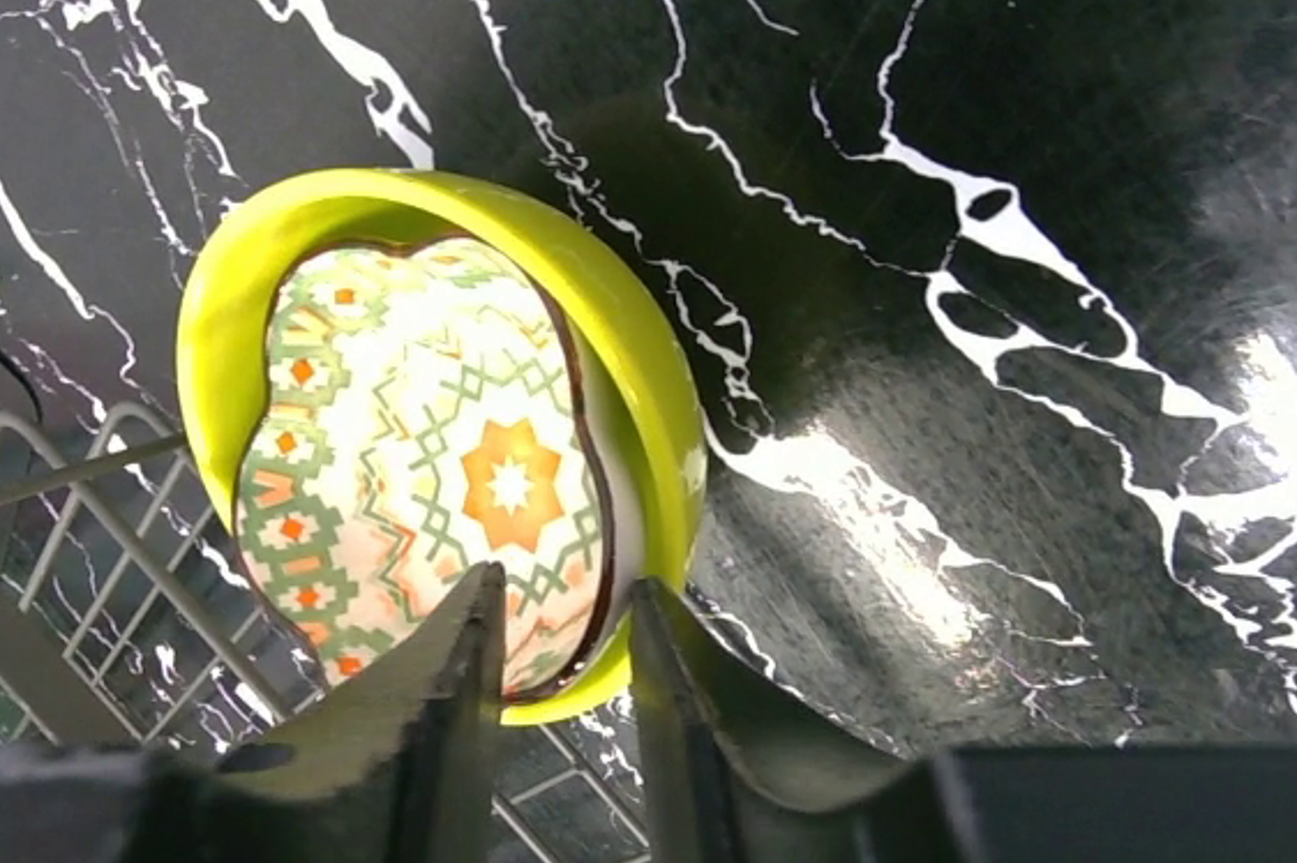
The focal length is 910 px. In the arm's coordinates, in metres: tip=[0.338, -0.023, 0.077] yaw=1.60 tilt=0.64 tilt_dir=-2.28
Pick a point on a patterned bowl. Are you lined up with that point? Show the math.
Patterned bowl: pixel (363, 464)
Spot straight below the gripper: (589, 566)
Gap right in the picture ≈ -0.059 m
Gap up in the picture ≈ 0.001 m
Picture right, in the arm's axes = (cos(yaw), sin(yaw)) = (cos(1.60), sin(1.60)) = (-0.029, 1.000)
Picture up, in the arm's axes = (-sin(yaw), cos(yaw)) = (-1.000, -0.029)
Move = gap right · picture right + gap up · picture up = -0.059 · (-0.029, 1.000) + 0.001 · (-1.000, -0.029) = (0.001, -0.059) m
Goal = tip + move = (0.338, -0.023) + (0.001, -0.059) = (0.339, -0.082) m
Distance to move = √(0.001² + (-0.059)²) = 0.059 m
Lined up (within 0.02 m)? 0.059 ≥ 0.02, so no
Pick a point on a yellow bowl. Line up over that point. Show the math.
Yellow bowl: pixel (347, 204)
Spot straight below the gripper: (589, 566)
Gap right in the picture ≈ -0.051 m
Gap up in the picture ≈ 0.056 m
Picture right, in the arm's axes = (cos(yaw), sin(yaw)) = (cos(1.60), sin(1.60)) = (-0.029, 1.000)
Picture up, in the arm's axes = (-sin(yaw), cos(yaw)) = (-1.000, -0.029)
Move = gap right · picture right + gap up · picture up = -0.051 · (-0.029, 1.000) + 0.056 · (-1.000, -0.029) = (-0.055, -0.053) m
Goal = tip + move = (0.338, -0.023) + (-0.055, -0.053) = (0.283, -0.076) m
Distance to move = √((-0.055)² + (-0.053)²) = 0.076 m
Lined up before the move (within 0.02 m)? 0.076 ≥ 0.02, so no
